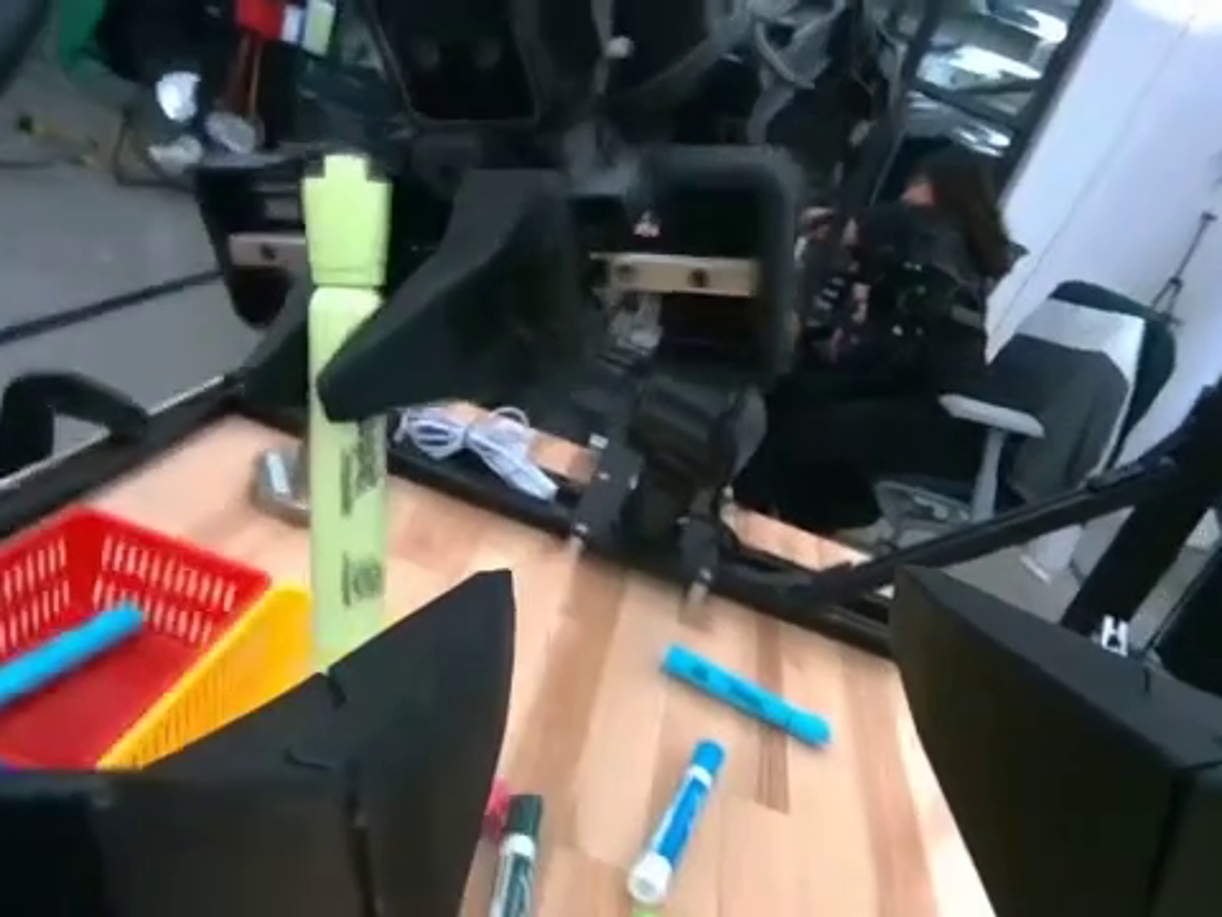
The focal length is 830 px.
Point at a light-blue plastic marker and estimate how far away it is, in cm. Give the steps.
Location: (686, 663)
Opposite edges: (665, 655), (829, 737)
Size in the image = sqrt((829 - 665)^2 + (737 - 655)^2) = 183 px
Actual size ≈ 12.4 cm
Depth = focal length * actual size / size in the image = 830 * 12.4 / 183 = 56.2 cm
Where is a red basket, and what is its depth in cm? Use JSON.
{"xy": [85, 561], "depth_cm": 43.7}
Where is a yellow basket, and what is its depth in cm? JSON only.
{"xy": [250, 671], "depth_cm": 41.6}
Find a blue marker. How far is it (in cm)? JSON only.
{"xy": [658, 864], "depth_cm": 41.1}
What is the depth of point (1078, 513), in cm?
61.7
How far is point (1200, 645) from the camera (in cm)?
268.3
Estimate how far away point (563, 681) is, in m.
0.53
